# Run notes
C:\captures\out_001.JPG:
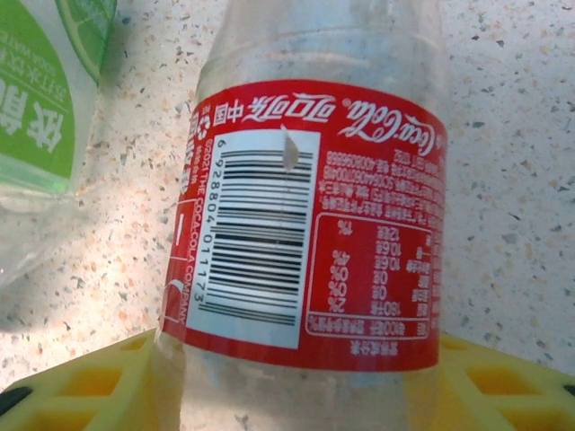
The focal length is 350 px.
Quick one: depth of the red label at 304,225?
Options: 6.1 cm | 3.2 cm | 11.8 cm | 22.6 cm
6.1 cm

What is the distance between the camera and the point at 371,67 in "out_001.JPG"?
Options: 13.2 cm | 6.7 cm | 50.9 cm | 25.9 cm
6.7 cm

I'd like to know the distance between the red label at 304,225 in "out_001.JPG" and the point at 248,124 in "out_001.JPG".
2.2 cm

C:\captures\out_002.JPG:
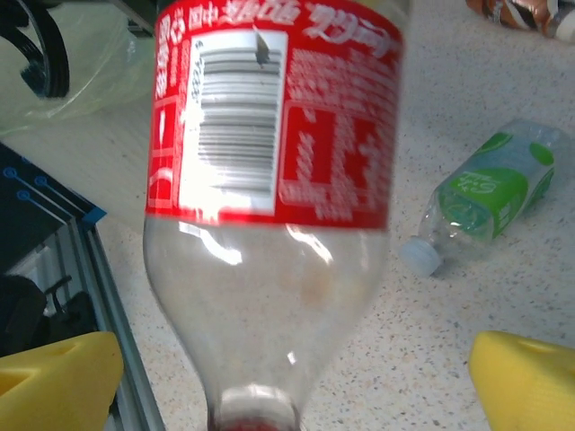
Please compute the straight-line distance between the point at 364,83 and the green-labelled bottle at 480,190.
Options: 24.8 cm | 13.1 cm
24.8 cm

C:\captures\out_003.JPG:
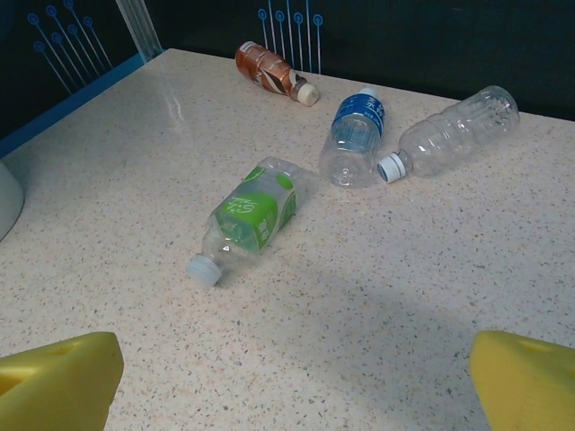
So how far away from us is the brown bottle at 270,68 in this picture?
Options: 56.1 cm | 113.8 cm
56.1 cm

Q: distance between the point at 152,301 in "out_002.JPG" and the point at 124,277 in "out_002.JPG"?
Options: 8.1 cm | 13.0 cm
8.1 cm

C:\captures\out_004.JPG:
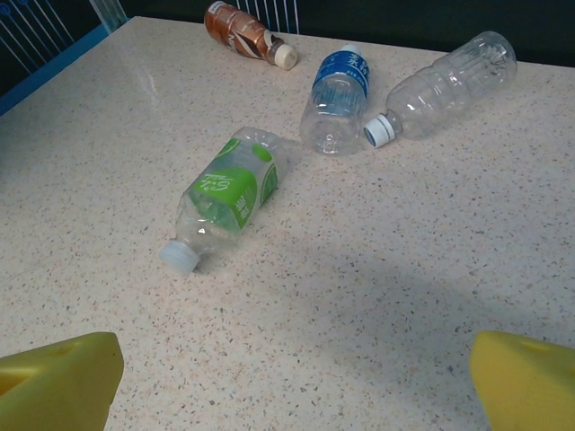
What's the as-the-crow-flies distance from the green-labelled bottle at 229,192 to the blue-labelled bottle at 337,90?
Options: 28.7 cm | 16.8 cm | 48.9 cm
16.8 cm

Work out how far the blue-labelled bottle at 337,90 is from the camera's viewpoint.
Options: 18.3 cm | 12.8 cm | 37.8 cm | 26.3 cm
37.8 cm

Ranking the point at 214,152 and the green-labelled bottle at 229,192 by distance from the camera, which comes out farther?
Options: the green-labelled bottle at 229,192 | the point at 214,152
the point at 214,152

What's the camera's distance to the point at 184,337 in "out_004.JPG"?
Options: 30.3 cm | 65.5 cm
30.3 cm

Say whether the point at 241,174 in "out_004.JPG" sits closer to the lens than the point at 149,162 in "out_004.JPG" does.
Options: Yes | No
Yes

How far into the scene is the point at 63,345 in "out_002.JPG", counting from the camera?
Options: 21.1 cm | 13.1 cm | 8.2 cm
8.2 cm

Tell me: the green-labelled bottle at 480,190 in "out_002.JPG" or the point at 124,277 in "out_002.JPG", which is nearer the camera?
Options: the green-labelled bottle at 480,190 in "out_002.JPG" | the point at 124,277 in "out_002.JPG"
the green-labelled bottle at 480,190 in "out_002.JPG"

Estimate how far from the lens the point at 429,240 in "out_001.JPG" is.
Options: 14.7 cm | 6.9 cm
6.9 cm

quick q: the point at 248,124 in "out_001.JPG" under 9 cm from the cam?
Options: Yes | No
Yes

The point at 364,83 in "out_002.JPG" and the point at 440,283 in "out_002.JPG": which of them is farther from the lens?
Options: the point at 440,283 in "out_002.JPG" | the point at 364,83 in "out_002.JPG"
the point at 440,283 in "out_002.JPG"

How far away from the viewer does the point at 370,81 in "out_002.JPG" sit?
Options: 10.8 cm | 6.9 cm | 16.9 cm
6.9 cm

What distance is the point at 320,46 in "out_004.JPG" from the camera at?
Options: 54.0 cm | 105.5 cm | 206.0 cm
54.0 cm

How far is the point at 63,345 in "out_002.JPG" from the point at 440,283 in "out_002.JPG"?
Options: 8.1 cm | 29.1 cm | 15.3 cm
29.1 cm

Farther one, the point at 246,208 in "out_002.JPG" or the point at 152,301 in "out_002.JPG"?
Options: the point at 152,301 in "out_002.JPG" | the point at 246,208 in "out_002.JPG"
the point at 152,301 in "out_002.JPG"

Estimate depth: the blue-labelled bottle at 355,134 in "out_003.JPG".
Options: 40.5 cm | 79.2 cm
40.5 cm

